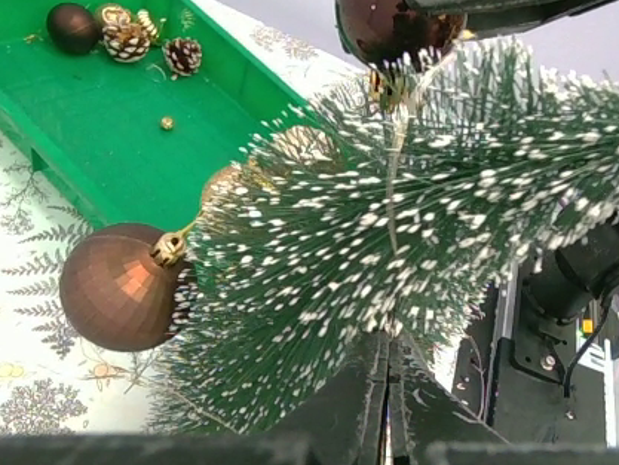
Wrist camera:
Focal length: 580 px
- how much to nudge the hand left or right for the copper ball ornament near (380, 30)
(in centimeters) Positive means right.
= -0.2
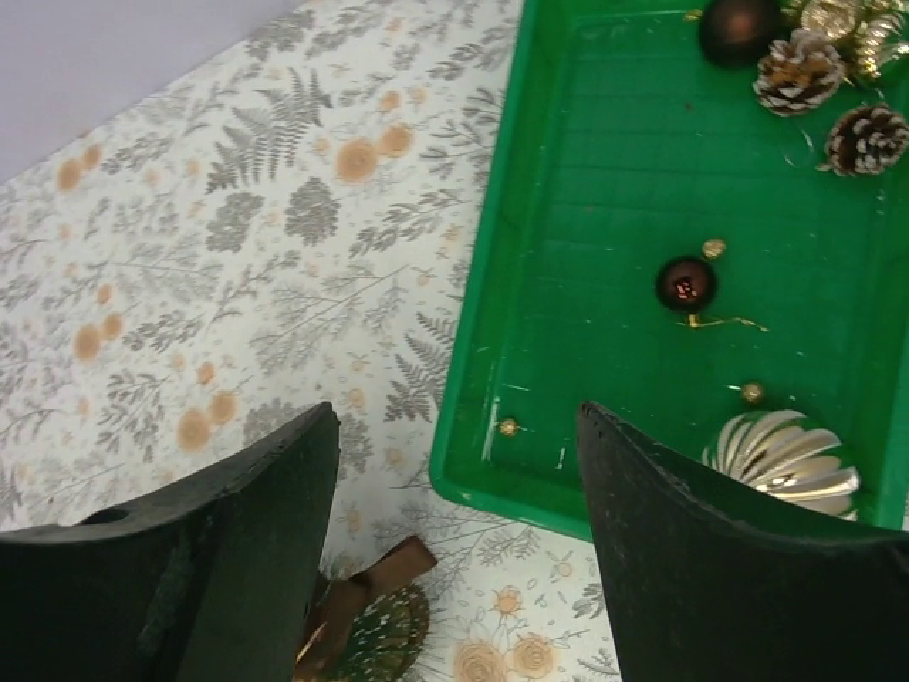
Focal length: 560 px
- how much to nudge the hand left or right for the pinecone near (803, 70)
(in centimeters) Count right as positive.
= 20.1
